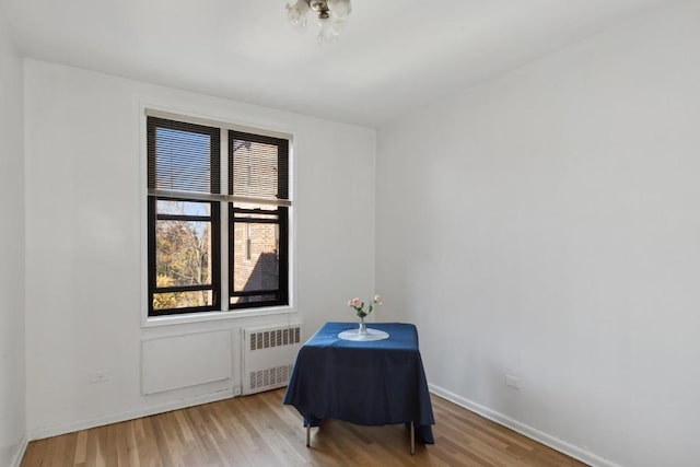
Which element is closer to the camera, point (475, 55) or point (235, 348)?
point (475, 55)

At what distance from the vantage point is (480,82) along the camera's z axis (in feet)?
11.0

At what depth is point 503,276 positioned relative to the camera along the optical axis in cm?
319

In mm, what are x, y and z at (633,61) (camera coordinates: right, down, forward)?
(1767, -1069, 2410)

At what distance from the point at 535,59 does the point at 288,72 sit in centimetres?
193

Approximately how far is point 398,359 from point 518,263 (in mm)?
1252

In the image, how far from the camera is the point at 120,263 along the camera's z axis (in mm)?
3242

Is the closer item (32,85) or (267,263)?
(32,85)

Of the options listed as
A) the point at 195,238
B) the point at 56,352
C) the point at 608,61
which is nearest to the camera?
the point at 608,61

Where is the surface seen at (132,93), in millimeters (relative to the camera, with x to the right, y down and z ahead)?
(-1855, -1196, 3307)

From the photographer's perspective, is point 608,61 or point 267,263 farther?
point 267,263

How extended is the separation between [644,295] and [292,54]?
2.84m

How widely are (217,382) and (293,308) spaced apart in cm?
100

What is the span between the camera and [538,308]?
293 centimetres

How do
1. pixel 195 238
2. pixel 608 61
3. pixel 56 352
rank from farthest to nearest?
1. pixel 195 238
2. pixel 56 352
3. pixel 608 61

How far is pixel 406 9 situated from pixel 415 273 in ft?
8.32

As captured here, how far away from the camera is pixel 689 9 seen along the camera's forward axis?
218 centimetres

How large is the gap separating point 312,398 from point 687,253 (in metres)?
2.50

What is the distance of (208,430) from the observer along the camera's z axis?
3074 mm

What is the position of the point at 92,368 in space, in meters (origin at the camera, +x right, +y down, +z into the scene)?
(-2.08, 1.09, 3.12)

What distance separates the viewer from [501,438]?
2943 millimetres

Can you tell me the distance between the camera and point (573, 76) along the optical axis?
2711mm

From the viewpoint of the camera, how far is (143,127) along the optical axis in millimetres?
3352
